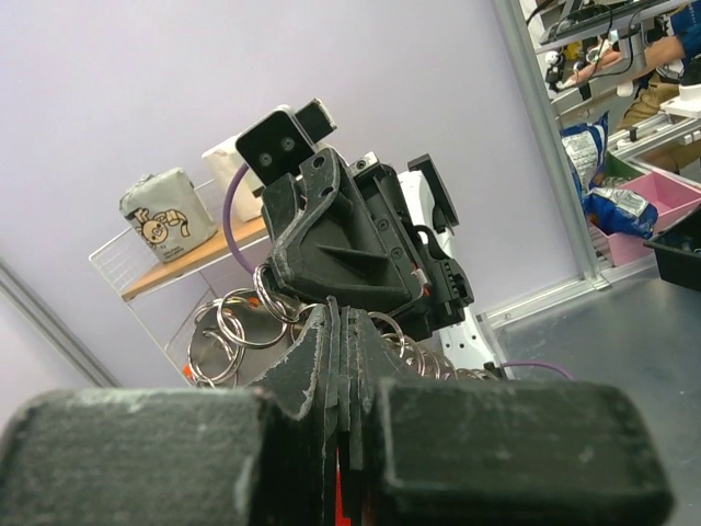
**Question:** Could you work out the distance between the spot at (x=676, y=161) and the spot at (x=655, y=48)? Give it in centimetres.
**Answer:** 45.8 centimetres

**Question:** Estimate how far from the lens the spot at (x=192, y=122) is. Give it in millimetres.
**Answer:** 700 millimetres

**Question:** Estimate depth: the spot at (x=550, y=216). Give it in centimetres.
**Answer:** 75.7 centimetres

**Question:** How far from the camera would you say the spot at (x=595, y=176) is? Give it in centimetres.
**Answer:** 77.7 centimetres

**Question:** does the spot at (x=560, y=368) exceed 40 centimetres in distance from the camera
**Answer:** Yes

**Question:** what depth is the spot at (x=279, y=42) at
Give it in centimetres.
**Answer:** 64.6 centimetres

